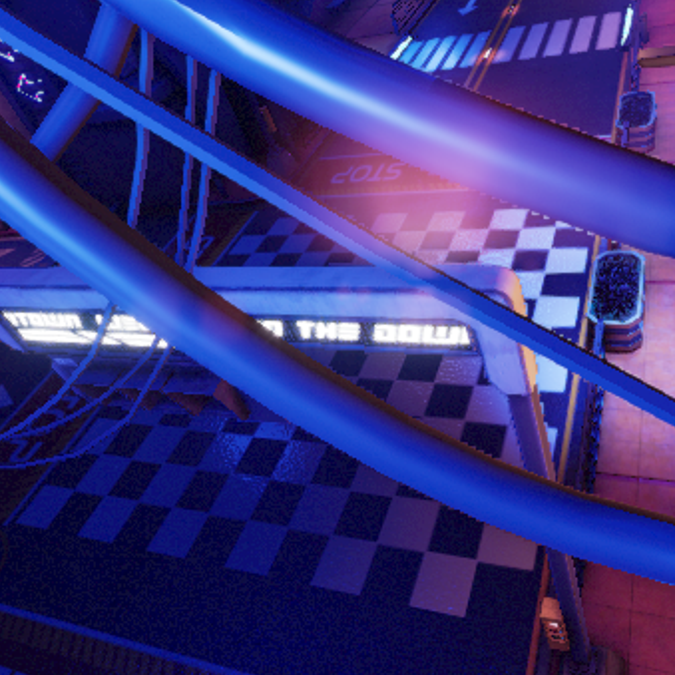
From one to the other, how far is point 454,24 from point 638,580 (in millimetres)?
27843

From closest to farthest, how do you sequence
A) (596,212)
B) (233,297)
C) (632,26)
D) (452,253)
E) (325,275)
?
(596,212) < (325,275) < (233,297) < (452,253) < (632,26)

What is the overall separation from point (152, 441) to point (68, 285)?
10.2 meters

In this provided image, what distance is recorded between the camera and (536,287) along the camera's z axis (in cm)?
1461

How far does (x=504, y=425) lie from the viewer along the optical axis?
482 inches

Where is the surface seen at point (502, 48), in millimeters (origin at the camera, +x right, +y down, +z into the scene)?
(7122, -12434, 25642)

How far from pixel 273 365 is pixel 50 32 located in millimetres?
22989

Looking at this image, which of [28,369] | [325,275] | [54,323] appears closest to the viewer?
[325,275]

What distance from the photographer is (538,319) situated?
13.9 meters

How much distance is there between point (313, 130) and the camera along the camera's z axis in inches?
976

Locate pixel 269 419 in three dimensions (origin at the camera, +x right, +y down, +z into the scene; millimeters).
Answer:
(-578, 721, 6109)

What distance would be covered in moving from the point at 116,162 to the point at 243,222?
18.2ft

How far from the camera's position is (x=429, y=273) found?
1.18m

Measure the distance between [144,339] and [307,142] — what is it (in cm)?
1954

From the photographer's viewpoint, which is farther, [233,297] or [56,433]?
[56,433]

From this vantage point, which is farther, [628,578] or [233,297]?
[628,578]

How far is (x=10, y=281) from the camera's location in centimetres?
615

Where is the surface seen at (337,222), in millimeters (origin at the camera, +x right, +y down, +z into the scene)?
(6, -217, 1173)

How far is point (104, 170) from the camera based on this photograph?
944 inches

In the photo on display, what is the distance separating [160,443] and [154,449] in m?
0.17

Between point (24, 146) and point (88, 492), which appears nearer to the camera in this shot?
point (24, 146)

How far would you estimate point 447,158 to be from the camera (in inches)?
53.2

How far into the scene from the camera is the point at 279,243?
19.9m
